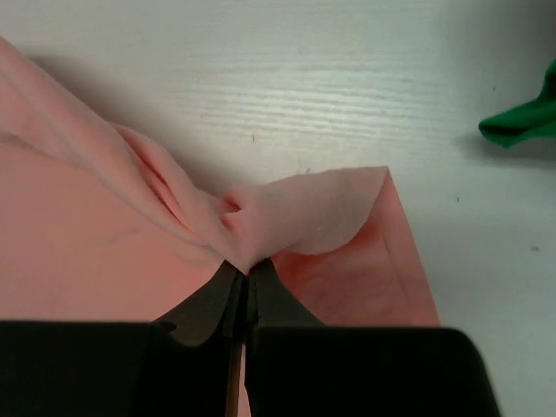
Does the spot at pixel [65, 164] sit beyond the 0.3 meters mark from the camera? (yes/no) Answer: no
the depth at the spot at pixel [513, 344]? Answer: Seen from the camera, the spot at pixel [513, 344] lies at a depth of 0.232 meters.
Seen from the camera, which is farther off, the spot at pixel [78, 178] or the spot at pixel [511, 9]? Answer: Of the spot at pixel [78, 178] and the spot at pixel [511, 9], the one farther from the camera is the spot at pixel [78, 178].
Depth of the spot at pixel [104, 112] from the viewer? Answer: From where the picture was taken, the spot at pixel [104, 112] is about 0.265 meters away.
how far away is the spot at pixel [163, 134] from the camera in this shot Answer: The spot at pixel [163, 134] has a depth from the camera of 0.258 meters.
